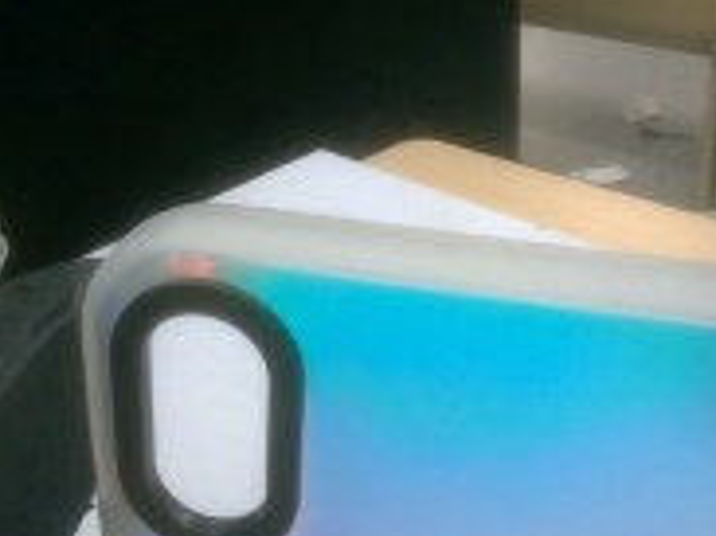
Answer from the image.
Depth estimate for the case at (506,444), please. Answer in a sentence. I'd estimate 0.08 m.
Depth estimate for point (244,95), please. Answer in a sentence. I'd estimate 1.47 m.
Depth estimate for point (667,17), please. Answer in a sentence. I'd estimate 1.69 m.
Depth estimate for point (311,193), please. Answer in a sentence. I'd estimate 0.55 m.
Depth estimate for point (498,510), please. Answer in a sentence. I'd estimate 0.08 m.
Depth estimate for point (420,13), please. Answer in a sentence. I'd estimate 1.53 m.
